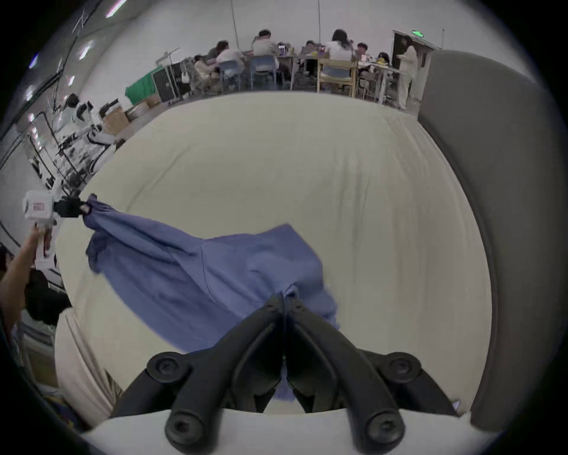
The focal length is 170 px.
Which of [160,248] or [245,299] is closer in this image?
[245,299]

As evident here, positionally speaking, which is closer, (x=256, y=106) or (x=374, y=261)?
(x=374, y=261)

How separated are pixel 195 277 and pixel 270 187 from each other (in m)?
0.234

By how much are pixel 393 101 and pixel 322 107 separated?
3888mm

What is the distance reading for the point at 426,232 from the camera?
10.70 inches

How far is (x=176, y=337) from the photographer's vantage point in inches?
6.49

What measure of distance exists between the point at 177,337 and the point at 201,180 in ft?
1.165

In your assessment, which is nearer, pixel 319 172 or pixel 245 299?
pixel 245 299

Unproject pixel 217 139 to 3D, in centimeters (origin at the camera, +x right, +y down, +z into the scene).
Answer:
(-23.0, -30.8, 50.8)

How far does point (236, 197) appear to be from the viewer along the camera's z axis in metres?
0.348

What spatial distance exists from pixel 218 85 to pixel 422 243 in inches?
172.38

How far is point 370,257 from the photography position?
0.259 meters

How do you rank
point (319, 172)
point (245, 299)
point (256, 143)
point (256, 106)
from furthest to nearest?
1. point (256, 106)
2. point (256, 143)
3. point (319, 172)
4. point (245, 299)

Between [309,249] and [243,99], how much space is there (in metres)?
1.021

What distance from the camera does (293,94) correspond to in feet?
2.623

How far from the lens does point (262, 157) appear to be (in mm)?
421

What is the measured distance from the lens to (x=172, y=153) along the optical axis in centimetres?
49.9

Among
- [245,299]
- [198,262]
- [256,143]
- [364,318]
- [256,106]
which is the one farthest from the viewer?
[256,106]

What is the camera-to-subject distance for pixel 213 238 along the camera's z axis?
0.957 ft

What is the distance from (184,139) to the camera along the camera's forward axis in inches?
21.87

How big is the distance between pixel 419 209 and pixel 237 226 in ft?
1.312

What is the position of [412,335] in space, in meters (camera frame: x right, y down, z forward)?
(0.205, 0.171, 0.179)

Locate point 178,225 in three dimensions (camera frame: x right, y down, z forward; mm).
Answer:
(-228, -5, 319)
